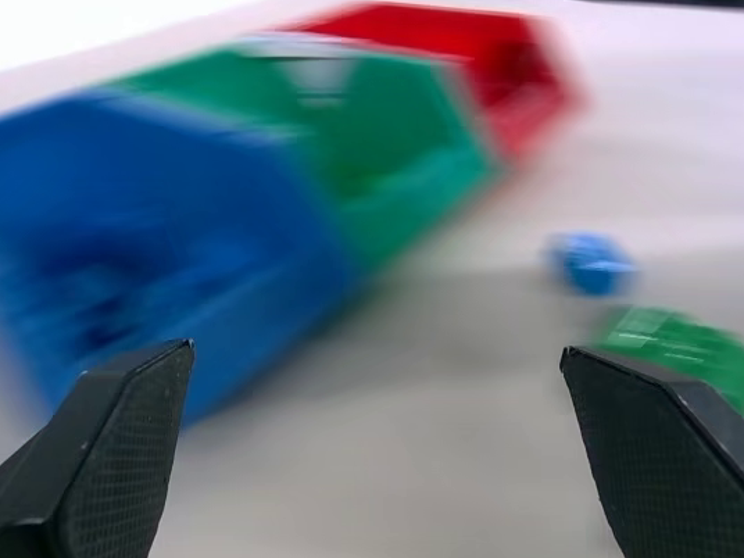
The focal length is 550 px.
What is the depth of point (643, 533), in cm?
7.5
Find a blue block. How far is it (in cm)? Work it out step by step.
Location: (589, 263)
Opposite edges: (564, 236), (620, 292)
Span in pixels = √((620 - 564)² + (292 - 236)²) = 79 px
Real span ≈ 3.9 cm
Distance = focal length · real span / span in pixels = 550 · 3.9 / 79 = 27.2 cm
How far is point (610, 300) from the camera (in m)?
0.252
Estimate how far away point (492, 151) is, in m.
0.296
